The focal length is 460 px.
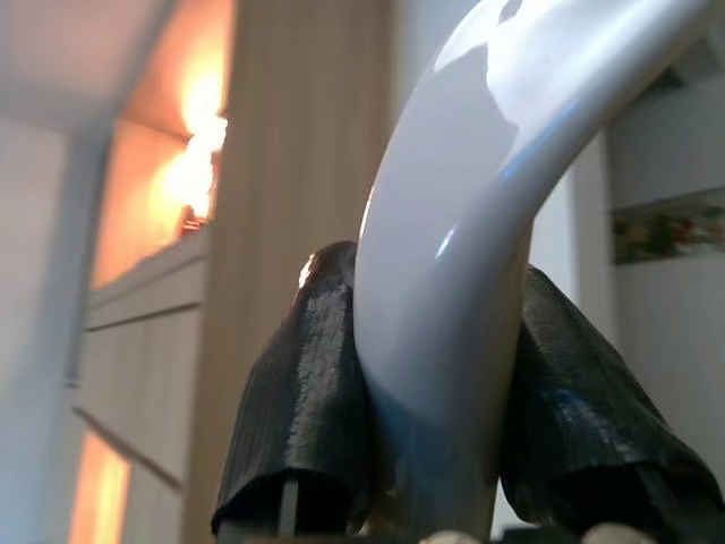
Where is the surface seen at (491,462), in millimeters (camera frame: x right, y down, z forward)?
(18, 28, 64)

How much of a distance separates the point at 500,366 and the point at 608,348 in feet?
0.062

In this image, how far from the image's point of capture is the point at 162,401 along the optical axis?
2.881ft

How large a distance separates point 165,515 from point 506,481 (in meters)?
0.906

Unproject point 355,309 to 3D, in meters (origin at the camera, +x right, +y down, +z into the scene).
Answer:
(-0.001, 0.006, 0.062)

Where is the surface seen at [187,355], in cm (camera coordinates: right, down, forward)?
(-30.8, 16.1, 80.4)

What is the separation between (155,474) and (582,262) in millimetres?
878

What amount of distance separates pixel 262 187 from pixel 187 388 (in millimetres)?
381

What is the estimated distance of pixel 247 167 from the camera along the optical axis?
852 millimetres

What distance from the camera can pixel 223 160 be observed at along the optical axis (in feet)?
2.741

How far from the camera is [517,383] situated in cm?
6.2

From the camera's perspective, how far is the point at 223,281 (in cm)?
80.8

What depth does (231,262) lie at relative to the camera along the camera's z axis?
0.818 metres

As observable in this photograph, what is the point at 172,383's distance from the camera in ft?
2.775

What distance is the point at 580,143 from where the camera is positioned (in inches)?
2.53

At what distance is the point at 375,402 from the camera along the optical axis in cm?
5.9

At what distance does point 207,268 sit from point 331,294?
780 mm

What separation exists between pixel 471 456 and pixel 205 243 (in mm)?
811
